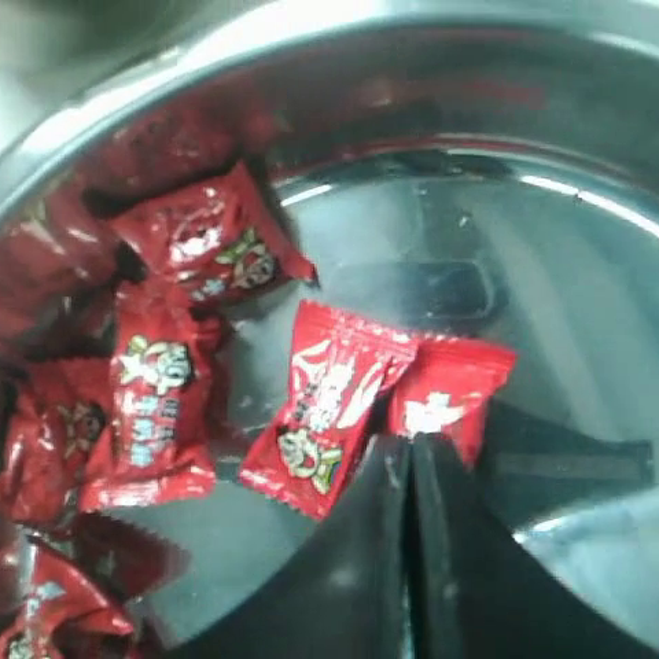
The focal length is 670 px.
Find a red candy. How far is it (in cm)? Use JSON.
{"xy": [350, 357], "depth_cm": 13.4}
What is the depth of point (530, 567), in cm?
7.6
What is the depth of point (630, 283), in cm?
14.8
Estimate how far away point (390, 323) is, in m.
0.151
